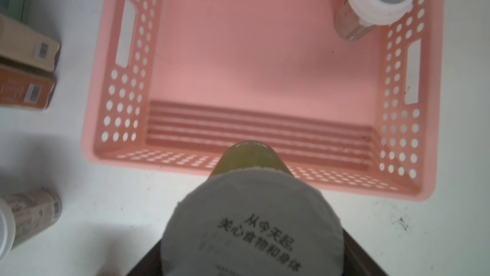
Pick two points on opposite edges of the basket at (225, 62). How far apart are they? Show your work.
Real size: about 34.3 cm
Opposite edges: (95, 54), (440, 74)
Apparent size = sqrt((440 - 95)^2 + (74 - 54)^2) = 346 px
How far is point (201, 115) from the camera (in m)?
0.267
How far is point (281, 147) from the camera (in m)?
0.270
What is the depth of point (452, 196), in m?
0.278
